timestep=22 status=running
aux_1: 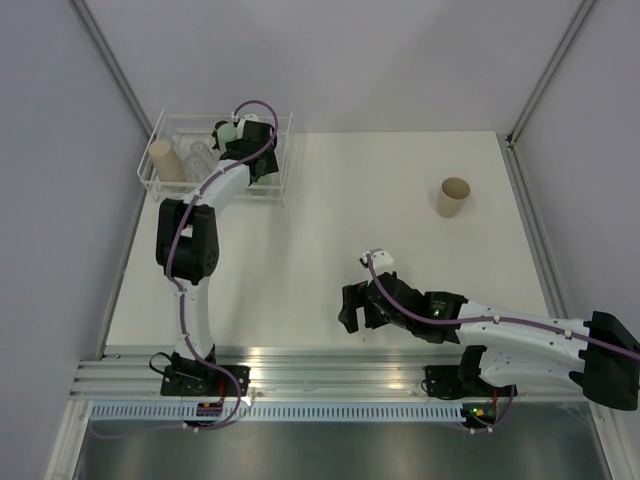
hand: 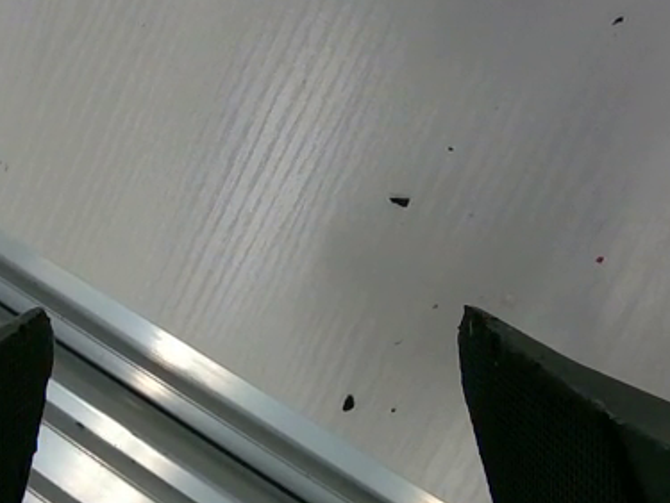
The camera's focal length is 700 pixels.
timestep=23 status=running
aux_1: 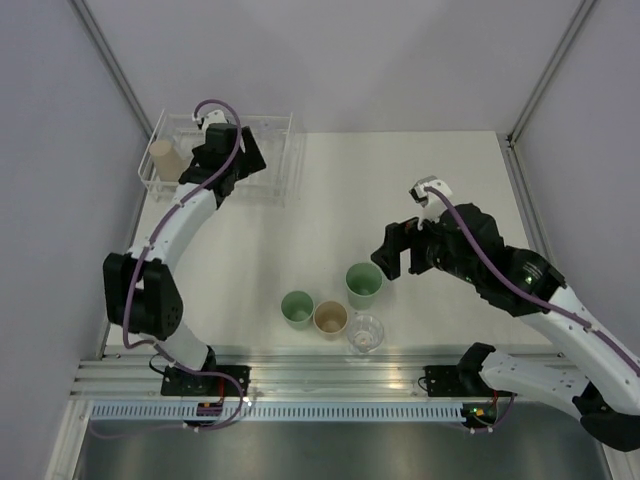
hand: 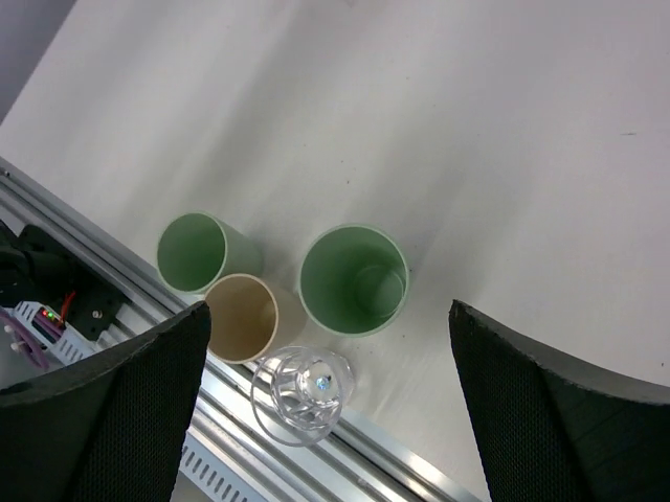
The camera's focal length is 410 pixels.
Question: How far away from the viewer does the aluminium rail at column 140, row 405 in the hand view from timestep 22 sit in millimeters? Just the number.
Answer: 254

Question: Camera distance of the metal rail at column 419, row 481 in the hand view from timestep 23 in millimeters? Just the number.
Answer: 395

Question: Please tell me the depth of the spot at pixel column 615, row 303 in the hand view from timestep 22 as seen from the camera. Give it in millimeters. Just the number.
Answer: 209

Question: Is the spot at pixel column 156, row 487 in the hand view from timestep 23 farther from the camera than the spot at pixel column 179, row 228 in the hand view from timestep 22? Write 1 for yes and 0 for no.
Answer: 0

